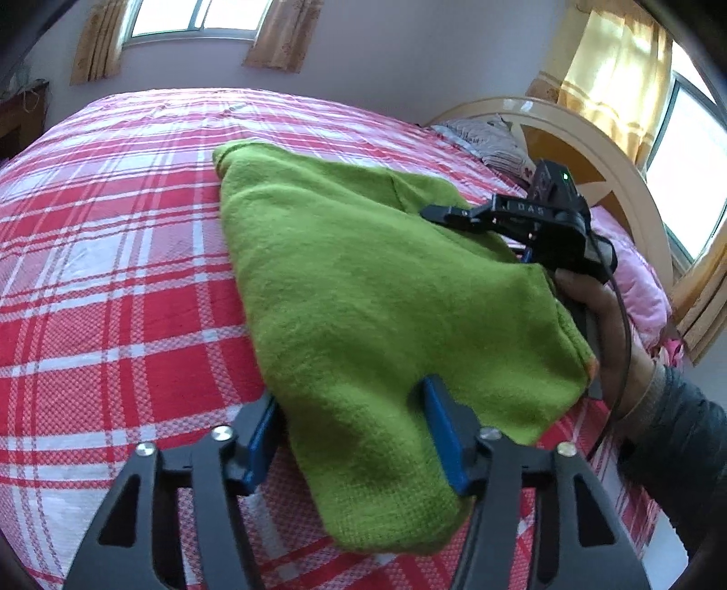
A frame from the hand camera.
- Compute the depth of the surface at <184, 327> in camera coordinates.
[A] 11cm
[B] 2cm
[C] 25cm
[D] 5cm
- A
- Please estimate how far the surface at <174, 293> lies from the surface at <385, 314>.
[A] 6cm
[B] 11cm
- B
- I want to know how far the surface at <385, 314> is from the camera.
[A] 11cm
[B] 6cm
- A
